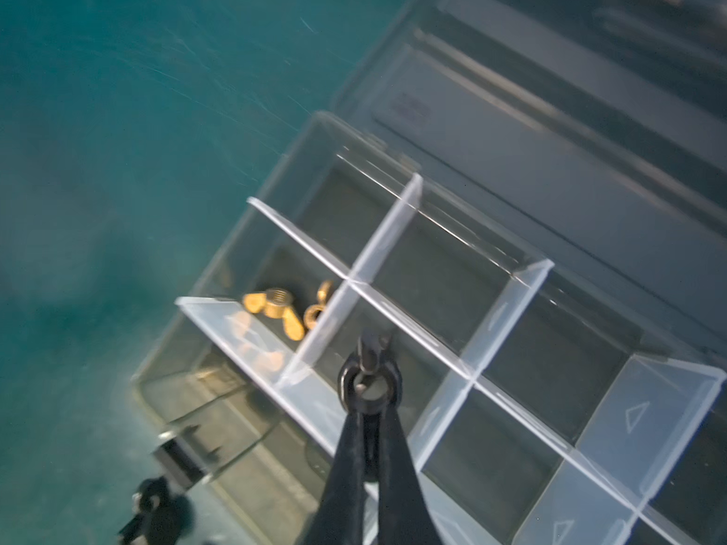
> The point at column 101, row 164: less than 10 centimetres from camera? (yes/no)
No
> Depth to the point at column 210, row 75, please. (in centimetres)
25.7 centimetres
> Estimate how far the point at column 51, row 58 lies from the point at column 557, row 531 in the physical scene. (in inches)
20.6 inches
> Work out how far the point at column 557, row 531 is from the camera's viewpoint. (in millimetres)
158 millimetres
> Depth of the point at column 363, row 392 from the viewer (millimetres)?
100 millimetres
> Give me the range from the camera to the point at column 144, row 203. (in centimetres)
25.3 centimetres
